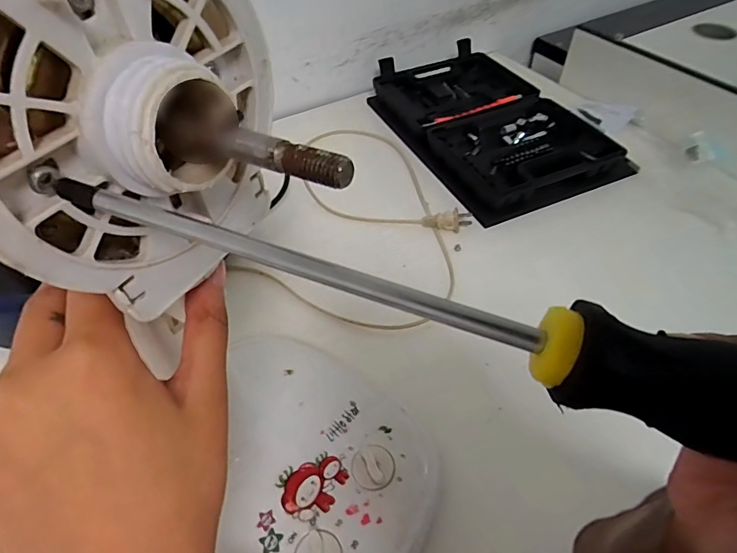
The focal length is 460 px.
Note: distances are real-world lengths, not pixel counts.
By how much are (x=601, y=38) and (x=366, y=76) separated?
0.37 metres

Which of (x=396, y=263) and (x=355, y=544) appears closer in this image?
(x=355, y=544)

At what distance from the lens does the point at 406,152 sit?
0.66 meters

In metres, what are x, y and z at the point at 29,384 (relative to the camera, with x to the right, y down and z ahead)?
(-0.103, 0.033, 0.140)

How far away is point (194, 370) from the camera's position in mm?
174

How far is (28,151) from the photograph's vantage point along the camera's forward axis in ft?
0.36

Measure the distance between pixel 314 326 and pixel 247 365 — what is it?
9.3cm

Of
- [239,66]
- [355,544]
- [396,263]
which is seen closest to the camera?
[239,66]

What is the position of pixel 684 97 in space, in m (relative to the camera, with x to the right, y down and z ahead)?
(0.436, -0.247, 0.633)

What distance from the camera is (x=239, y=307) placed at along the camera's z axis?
0.48m

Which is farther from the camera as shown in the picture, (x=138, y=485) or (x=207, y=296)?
(x=207, y=296)

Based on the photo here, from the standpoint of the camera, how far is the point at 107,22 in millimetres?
120

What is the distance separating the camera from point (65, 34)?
0.354 feet

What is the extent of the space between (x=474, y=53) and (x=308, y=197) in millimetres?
439

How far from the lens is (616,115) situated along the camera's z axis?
0.72 meters

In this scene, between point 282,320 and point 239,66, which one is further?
point 282,320

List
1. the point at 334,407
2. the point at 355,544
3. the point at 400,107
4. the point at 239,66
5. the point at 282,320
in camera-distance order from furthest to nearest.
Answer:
the point at 400,107 > the point at 282,320 > the point at 334,407 > the point at 355,544 > the point at 239,66

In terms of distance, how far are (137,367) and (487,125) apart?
1.983 feet

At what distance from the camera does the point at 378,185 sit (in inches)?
23.93

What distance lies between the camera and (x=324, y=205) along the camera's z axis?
585mm

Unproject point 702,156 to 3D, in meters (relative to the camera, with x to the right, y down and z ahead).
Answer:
(0.445, -0.160, 0.612)

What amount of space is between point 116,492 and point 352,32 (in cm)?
75.8

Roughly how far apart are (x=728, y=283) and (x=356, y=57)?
622mm
